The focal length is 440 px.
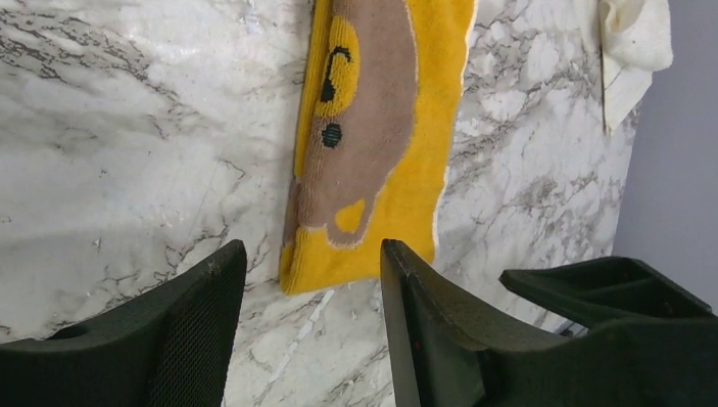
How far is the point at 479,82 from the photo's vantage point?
0.339 m

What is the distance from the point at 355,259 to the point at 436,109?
4.14 inches

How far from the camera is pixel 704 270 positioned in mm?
696

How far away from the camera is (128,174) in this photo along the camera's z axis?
0.167 m

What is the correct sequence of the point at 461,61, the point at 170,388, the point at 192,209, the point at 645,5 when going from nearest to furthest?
the point at 170,388 < the point at 192,209 < the point at 461,61 < the point at 645,5

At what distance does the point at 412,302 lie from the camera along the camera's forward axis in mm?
98

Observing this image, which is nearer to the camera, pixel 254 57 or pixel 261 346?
pixel 254 57

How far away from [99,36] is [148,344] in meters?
0.129

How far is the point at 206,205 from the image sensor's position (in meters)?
0.195

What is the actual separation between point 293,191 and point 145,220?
7.6 centimetres

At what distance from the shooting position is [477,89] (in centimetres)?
34.0

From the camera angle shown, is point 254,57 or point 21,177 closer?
point 21,177

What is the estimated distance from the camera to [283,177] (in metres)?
0.223

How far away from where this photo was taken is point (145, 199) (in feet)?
0.571

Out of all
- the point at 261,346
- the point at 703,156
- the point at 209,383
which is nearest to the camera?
the point at 209,383

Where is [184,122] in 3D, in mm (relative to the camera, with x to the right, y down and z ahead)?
(-73, -34, 179)

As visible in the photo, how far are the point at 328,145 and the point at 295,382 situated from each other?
0.144m

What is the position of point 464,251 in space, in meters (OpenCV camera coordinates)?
(0.088, 0.040, 0.379)

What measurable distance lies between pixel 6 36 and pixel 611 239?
31.38 inches

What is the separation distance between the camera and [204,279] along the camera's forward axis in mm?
102

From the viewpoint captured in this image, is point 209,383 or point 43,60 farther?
point 43,60

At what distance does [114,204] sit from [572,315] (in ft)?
0.729

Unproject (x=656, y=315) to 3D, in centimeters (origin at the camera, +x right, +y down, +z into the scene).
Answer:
(15.8, 5.9, 24.4)
